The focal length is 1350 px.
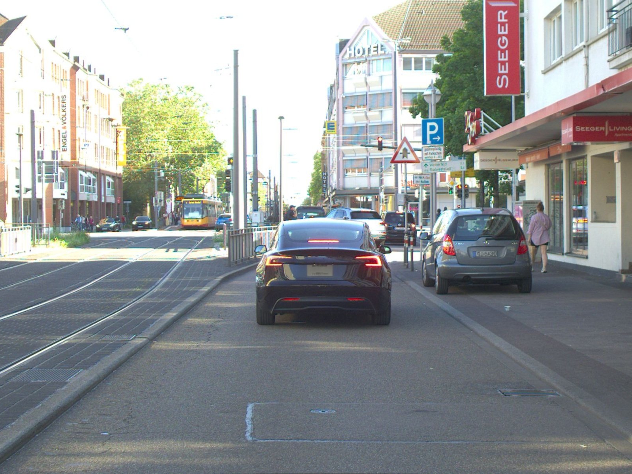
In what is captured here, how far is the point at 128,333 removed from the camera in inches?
647

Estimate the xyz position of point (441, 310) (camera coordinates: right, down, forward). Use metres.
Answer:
(1.99, 1.16, 21.41)

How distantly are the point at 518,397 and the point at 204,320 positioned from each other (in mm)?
8583

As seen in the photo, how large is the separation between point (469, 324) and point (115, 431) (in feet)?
33.6

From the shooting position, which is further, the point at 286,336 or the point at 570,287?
the point at 570,287

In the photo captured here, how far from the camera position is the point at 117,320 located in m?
18.5

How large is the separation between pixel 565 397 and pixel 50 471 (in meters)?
5.06

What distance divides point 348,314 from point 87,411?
7.32 meters

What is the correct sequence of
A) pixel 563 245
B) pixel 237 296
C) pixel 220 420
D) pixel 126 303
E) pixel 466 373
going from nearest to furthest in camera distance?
pixel 220 420
pixel 466 373
pixel 126 303
pixel 237 296
pixel 563 245

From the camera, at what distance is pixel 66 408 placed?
10117 mm

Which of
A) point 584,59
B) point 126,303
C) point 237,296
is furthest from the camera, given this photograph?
point 584,59

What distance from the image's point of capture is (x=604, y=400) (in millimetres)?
11089

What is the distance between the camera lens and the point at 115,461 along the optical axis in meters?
8.35

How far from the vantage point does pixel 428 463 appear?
8386 millimetres

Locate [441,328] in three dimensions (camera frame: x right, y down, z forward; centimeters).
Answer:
(171, 124, 1846)

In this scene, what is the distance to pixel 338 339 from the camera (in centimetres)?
1666

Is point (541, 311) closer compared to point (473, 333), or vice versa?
point (473, 333)

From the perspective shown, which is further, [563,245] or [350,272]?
[563,245]

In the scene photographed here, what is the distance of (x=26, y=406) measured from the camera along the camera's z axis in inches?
401

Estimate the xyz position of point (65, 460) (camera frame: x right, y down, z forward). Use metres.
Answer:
(-1.54, 1.37, 8.34)

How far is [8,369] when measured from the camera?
41.8ft

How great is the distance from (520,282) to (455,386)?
1306 centimetres

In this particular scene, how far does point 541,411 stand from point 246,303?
1292 cm
